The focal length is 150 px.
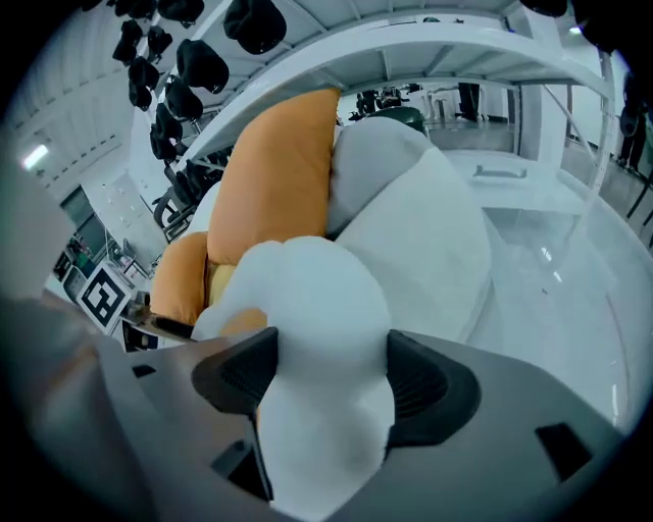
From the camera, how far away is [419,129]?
482 millimetres

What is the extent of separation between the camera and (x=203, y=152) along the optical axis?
20.92 inches

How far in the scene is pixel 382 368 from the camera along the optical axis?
0.084m

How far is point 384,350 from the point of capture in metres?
0.085
